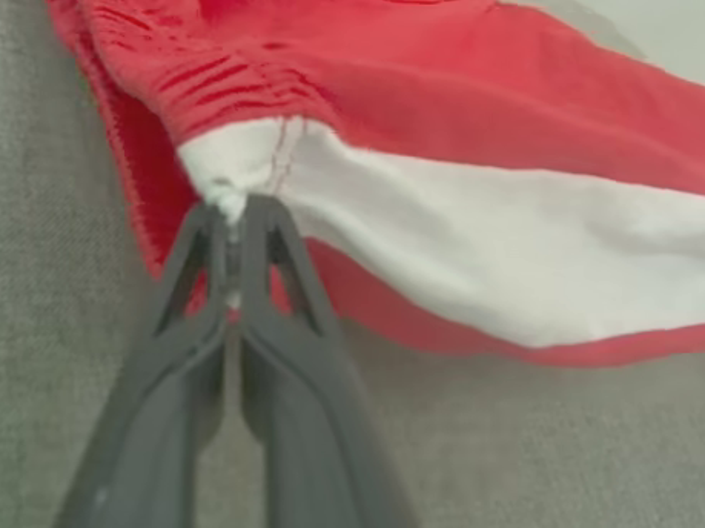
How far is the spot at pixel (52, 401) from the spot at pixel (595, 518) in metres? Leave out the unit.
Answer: 0.166
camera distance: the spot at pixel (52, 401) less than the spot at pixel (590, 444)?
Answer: yes
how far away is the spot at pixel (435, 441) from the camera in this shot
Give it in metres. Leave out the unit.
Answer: 0.194
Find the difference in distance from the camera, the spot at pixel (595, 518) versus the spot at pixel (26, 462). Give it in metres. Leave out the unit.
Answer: 0.112
